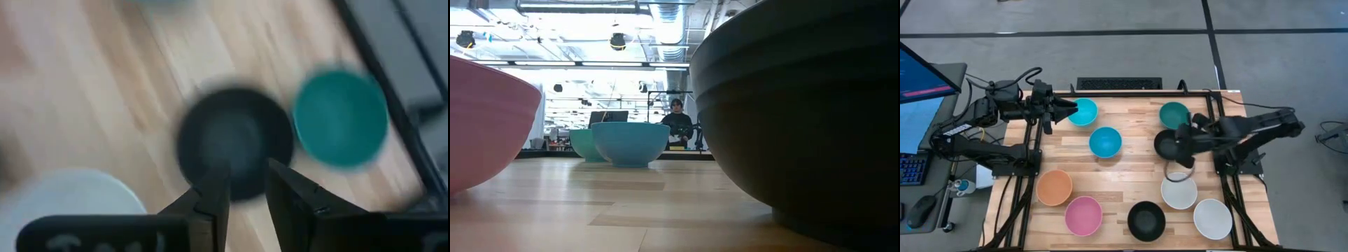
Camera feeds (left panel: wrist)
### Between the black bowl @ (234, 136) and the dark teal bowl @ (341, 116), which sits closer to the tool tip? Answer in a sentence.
Pretty sure it's the black bowl.

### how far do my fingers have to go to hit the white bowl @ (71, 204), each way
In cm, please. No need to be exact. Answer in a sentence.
Shift 20 cm to the left, 13 cm down and 13 cm forward.

